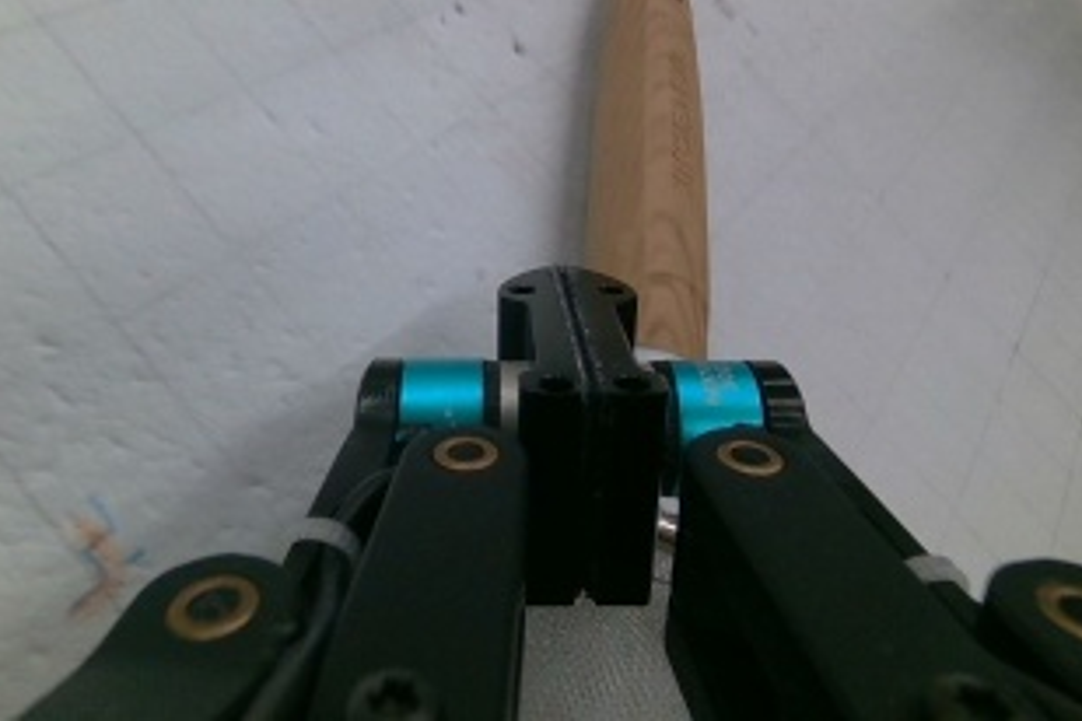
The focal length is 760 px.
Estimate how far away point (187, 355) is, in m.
0.103
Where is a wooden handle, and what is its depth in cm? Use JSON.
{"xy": [649, 187], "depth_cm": 12.4}
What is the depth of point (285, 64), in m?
0.132
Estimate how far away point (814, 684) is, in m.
0.049
